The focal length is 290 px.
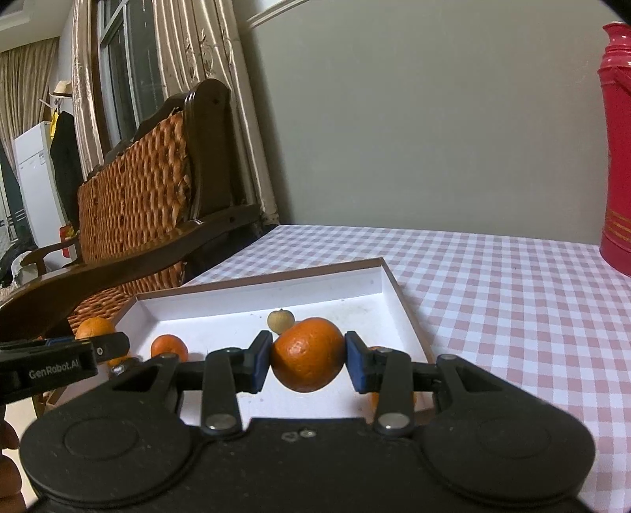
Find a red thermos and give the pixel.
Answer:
(617, 150)

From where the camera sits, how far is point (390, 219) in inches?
22.99

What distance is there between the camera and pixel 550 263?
0.311 meters

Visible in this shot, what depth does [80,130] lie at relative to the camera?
4.488 feet

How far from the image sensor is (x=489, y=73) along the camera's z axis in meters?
0.342

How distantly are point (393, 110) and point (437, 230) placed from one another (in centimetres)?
24.5

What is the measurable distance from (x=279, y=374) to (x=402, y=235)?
43.7cm

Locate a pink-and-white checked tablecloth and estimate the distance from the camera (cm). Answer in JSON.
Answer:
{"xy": [513, 300], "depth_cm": 27.0}

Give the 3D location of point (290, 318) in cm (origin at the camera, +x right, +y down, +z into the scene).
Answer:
(-1.8, 5.1, 29.7)

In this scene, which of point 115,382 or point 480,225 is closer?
point 115,382

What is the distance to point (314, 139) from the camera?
609 millimetres

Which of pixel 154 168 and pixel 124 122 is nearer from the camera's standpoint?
pixel 154 168

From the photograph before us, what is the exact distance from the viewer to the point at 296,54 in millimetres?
533

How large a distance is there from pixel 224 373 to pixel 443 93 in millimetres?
539

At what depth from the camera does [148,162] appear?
71.0 cm

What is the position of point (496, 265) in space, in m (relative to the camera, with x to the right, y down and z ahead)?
(0.258, -0.003, 0.345)

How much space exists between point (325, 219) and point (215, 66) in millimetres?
494

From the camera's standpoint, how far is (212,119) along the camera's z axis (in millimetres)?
605
